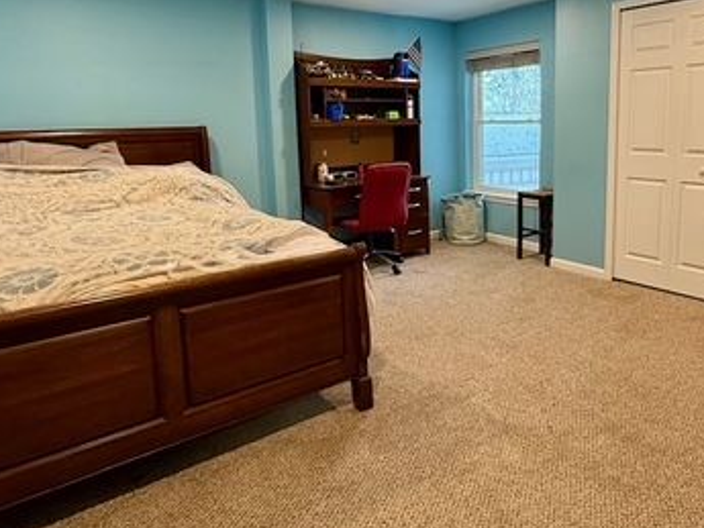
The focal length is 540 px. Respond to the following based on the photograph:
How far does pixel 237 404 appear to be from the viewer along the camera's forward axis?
221cm

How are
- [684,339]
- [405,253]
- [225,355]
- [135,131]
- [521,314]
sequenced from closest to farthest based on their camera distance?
[225,355] → [684,339] → [521,314] → [135,131] → [405,253]

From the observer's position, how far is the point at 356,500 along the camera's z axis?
1.96 meters

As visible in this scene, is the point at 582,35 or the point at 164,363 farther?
the point at 582,35

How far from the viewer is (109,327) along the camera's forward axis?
193 centimetres

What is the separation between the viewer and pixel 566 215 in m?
4.29

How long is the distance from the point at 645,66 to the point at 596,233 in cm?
133

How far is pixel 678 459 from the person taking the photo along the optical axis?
6.48 ft

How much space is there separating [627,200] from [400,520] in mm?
3030

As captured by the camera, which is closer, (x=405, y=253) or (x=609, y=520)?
(x=609, y=520)

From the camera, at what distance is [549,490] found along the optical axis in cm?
190

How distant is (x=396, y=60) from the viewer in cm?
500

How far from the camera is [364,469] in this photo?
2113mm

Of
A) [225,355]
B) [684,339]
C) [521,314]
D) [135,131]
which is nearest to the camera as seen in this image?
[225,355]

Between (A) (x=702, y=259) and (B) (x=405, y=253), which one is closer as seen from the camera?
(A) (x=702, y=259)

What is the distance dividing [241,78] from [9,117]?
1.60 metres

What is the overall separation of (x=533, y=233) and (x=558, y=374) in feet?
7.89

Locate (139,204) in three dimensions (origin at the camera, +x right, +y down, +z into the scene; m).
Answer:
(-1.25, -0.39, 3.44)

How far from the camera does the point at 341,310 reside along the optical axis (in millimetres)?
2400

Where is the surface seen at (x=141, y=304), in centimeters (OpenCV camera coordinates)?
(-68, 12, 196)

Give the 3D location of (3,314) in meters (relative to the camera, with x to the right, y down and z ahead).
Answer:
(-1.00, 0.13, 1.77)

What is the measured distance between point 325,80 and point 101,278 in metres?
3.21

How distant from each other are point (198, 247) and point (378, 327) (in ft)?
4.75
